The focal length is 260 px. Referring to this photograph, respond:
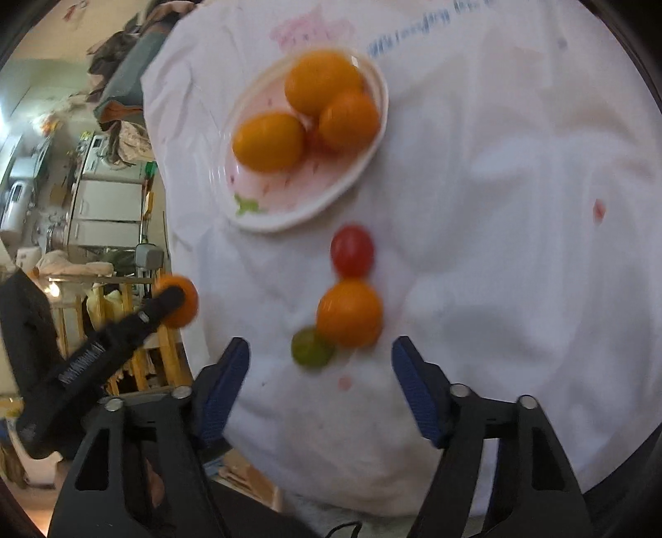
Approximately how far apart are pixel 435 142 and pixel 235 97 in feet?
0.891

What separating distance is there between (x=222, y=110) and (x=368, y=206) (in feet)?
0.876

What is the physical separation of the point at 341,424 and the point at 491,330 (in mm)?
118

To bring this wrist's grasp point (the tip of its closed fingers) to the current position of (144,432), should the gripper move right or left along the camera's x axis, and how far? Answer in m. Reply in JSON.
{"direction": "left", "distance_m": 0.061}

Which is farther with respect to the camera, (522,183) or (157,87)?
(157,87)

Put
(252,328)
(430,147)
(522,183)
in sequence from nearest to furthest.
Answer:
(522,183), (430,147), (252,328)

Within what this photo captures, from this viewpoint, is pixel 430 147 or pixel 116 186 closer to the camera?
pixel 430 147

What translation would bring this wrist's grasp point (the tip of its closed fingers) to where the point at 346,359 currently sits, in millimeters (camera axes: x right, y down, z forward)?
(16, 21, 38)

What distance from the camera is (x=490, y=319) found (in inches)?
4.37

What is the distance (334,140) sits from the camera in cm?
15.1

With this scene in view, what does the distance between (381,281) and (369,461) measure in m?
0.129

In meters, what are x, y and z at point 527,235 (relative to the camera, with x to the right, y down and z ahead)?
(0.109, -0.021, 0.101)

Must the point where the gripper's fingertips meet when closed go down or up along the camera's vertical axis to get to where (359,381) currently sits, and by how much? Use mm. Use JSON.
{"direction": "down", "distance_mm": 34}

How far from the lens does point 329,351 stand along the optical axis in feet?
0.560

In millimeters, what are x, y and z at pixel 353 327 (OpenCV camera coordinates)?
(19, 30, 144)

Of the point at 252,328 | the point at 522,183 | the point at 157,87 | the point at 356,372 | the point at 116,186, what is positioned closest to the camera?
the point at 522,183

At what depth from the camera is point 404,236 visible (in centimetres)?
15.4

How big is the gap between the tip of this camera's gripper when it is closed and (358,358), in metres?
0.044

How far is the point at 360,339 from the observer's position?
146 mm

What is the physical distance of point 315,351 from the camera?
0.170 meters

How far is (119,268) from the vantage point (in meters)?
1.747

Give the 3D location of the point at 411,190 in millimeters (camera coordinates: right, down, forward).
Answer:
(57, -54, 150)

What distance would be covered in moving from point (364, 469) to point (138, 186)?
2971 mm

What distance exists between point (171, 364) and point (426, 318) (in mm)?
1508

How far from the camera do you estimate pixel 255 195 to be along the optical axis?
235mm

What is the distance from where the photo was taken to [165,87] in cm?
34.7

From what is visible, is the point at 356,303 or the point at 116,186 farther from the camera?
the point at 116,186
